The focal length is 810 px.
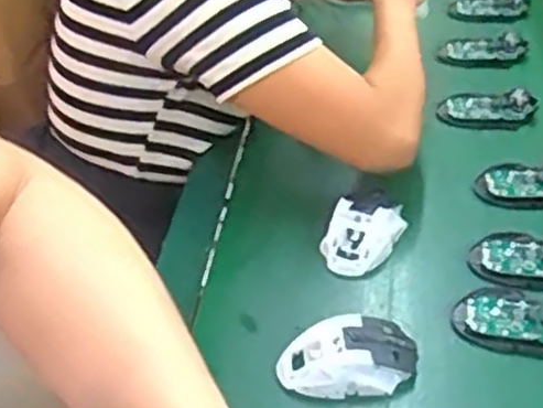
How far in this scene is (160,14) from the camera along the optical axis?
2.775ft

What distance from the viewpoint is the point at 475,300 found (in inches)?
28.84

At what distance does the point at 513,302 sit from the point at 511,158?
0.751ft

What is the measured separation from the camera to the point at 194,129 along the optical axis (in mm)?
947

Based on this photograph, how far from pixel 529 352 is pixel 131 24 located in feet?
1.647

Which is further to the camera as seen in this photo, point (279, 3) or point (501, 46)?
point (501, 46)

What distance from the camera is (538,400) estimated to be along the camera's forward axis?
0.661 metres

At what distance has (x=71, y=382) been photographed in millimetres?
329

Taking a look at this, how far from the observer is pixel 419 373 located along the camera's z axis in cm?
68.6

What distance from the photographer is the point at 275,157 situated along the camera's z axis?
0.986 metres

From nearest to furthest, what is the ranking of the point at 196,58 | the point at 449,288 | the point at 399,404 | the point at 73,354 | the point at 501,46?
the point at 73,354, the point at 399,404, the point at 449,288, the point at 196,58, the point at 501,46

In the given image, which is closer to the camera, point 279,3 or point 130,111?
point 279,3

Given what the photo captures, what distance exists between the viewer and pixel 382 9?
0.947 metres

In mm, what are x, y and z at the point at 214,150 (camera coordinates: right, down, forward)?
(-67, -62, 958)

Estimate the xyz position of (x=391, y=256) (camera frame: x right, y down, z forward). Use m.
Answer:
(0.119, 0.052, 0.803)

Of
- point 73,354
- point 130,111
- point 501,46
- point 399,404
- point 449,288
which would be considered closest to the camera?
point 73,354

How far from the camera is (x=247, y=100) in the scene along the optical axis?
853mm

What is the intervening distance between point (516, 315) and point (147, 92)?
457mm

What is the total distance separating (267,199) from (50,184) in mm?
613

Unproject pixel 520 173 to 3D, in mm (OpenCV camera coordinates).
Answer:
(268, -33, 872)

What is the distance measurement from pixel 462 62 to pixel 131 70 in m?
0.447

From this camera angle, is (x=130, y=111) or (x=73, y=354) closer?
(x=73, y=354)

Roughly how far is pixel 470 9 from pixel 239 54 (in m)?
0.494
